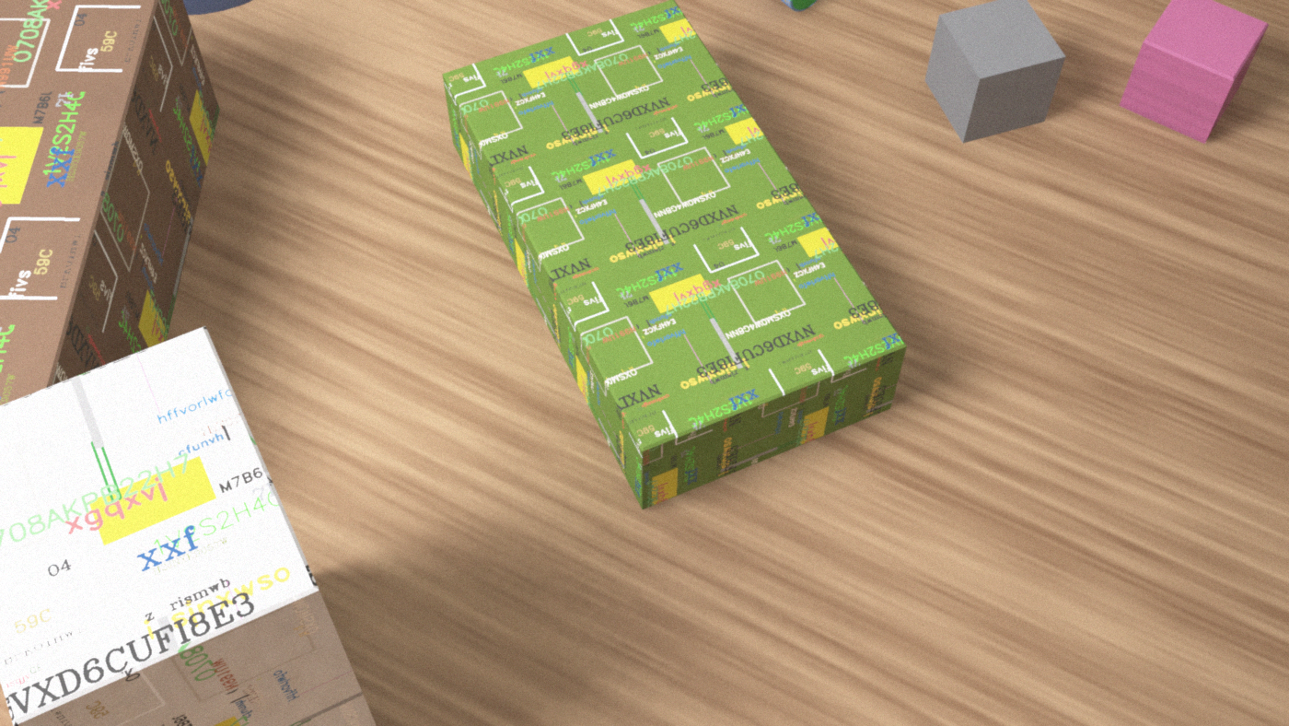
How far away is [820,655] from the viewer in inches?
17.60

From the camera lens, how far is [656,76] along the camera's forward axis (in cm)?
52.5

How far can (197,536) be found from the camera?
0.320 meters

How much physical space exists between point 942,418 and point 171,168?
273 millimetres

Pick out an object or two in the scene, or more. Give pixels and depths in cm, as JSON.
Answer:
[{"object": "block", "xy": [993, 68], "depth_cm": 53.3}, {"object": "box", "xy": [669, 251], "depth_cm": 48.2}]

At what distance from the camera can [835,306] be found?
0.471 metres

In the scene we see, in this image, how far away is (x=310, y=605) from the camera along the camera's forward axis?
0.317m

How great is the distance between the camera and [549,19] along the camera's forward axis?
1.950ft

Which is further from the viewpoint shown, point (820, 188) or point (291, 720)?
point (820, 188)

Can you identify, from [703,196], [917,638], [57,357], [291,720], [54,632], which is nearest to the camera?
[54,632]

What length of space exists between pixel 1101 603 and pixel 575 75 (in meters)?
0.248

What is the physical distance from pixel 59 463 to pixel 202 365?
0.123ft

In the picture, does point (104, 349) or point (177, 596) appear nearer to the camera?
point (177, 596)

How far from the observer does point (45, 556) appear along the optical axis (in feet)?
1.041

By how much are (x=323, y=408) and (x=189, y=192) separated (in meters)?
0.100

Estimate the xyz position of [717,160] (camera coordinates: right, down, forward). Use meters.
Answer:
(0.025, -0.068, 0.504)

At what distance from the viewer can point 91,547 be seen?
1.044ft

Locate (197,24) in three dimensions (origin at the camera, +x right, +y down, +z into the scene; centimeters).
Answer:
(-17.6, -13.3, 59.3)
